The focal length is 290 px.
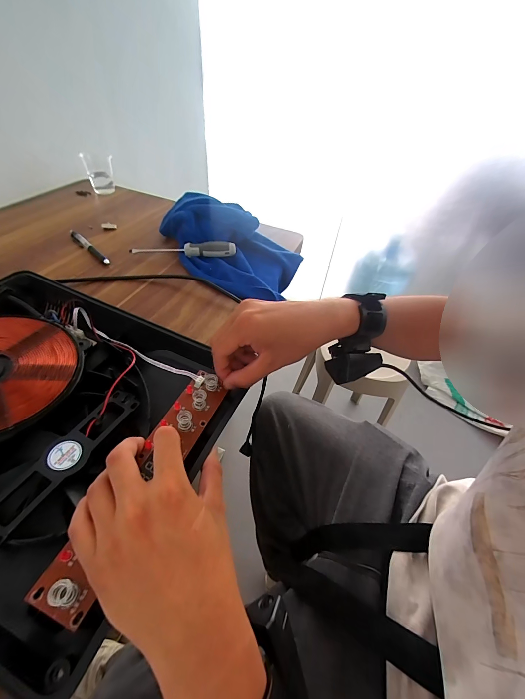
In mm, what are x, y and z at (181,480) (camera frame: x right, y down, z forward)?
(-55, 88, 195)

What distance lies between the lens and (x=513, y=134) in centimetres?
89.0

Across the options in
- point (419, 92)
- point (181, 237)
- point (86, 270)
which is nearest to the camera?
point (86, 270)

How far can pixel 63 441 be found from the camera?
251mm

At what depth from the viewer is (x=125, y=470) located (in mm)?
201

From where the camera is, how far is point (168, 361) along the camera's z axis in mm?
352

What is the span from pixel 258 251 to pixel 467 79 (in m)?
0.622

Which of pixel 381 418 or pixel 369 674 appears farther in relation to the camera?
pixel 381 418

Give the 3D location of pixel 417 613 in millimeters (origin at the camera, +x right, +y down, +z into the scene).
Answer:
(160, 272, 295)

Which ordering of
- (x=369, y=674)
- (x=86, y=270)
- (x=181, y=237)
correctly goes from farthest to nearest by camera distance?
1. (x=181, y=237)
2. (x=86, y=270)
3. (x=369, y=674)

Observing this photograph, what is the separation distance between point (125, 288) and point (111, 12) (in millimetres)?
1091

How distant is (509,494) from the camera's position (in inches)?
9.85

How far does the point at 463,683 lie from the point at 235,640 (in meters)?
0.224

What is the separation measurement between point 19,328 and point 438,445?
1494 millimetres

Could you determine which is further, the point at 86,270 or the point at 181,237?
the point at 181,237

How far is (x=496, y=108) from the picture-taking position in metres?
0.781

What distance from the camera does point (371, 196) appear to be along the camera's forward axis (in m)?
1.099

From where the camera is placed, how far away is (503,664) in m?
0.216

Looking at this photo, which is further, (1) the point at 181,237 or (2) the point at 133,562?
(1) the point at 181,237

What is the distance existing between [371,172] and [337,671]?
1182 mm

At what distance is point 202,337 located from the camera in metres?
0.409

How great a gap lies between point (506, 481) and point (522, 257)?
143.3cm

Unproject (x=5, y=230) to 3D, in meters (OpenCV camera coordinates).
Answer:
(-0.505, -0.235, 0.579)
